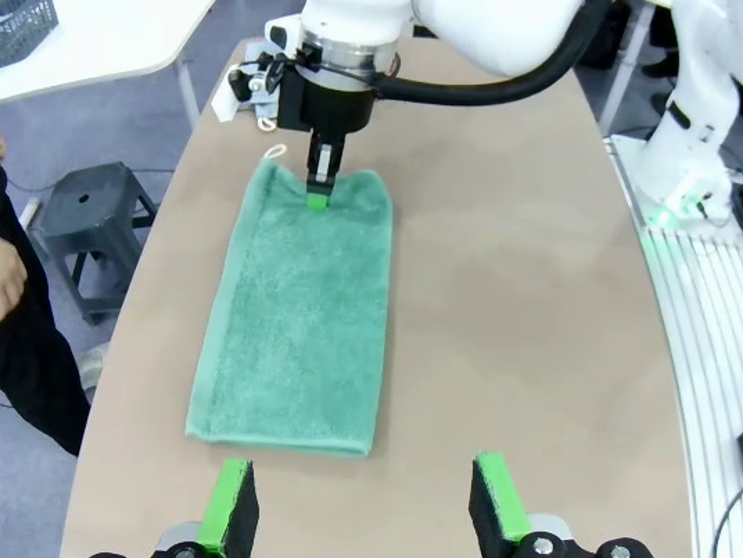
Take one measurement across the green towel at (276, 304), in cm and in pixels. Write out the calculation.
Actual size ≈ 17.8 cm
Edges: (217, 297), (386, 318)
Size in pixels = √((386 − 217)² + (318 − 297)²) = 170 px
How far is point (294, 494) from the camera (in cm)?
41.7
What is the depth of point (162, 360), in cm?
48.0
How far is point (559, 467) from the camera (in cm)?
42.6
